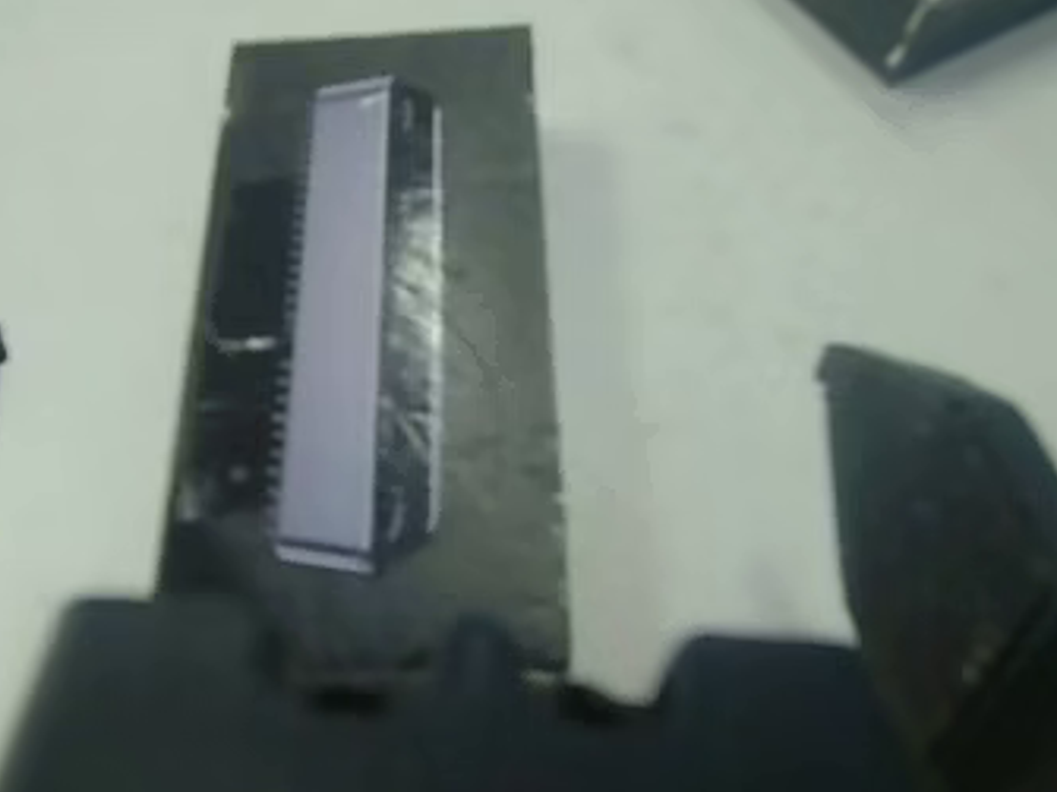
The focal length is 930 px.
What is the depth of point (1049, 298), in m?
0.154
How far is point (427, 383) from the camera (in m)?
0.127
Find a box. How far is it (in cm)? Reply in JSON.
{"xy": [370, 471], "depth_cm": 12.2}
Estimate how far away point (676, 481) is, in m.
0.145
